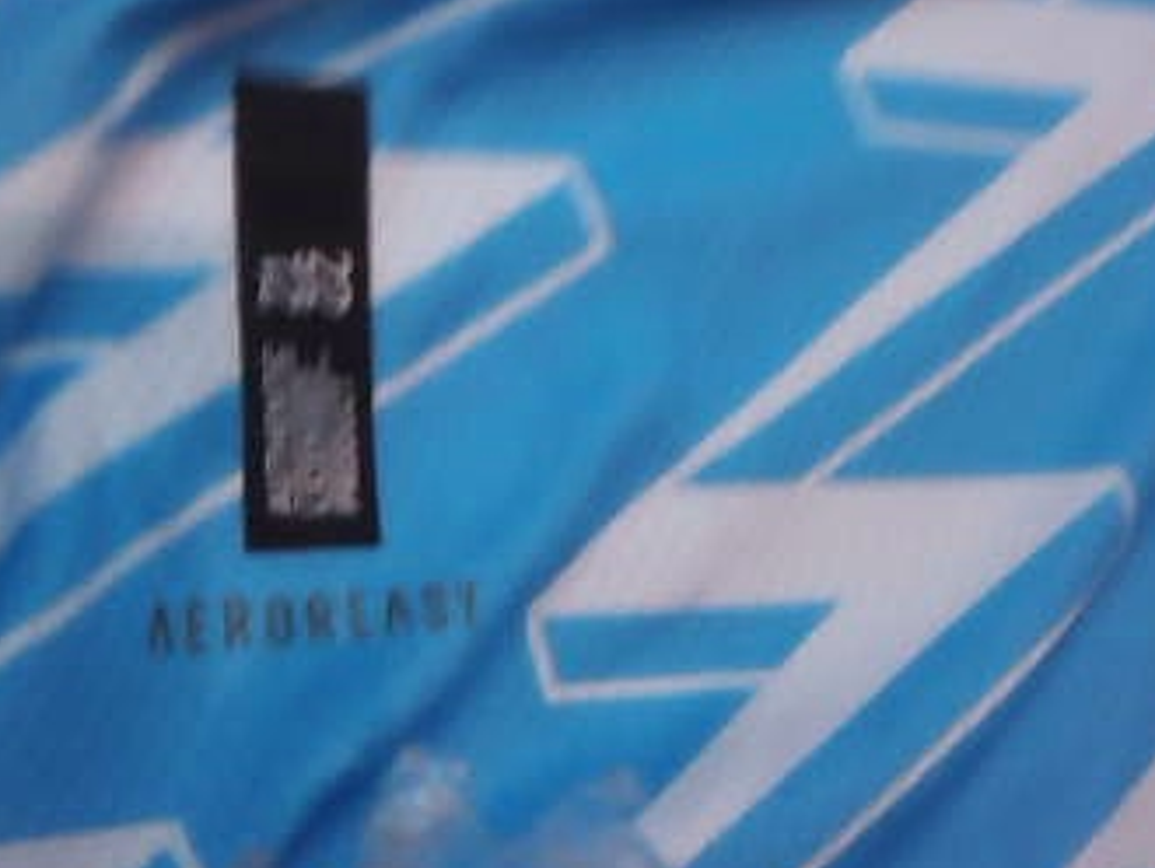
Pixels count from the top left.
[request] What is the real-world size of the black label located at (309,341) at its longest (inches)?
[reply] Best guess, 2.0 inches.
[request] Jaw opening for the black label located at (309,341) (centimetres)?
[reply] Best guess: 1.6 centimetres.
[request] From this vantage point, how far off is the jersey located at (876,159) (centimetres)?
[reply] Approximately 21.8 centimetres.
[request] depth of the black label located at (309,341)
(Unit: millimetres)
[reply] Looks like 176 millimetres.
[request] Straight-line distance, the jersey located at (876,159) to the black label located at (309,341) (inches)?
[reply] Estimated: 3.5 inches.
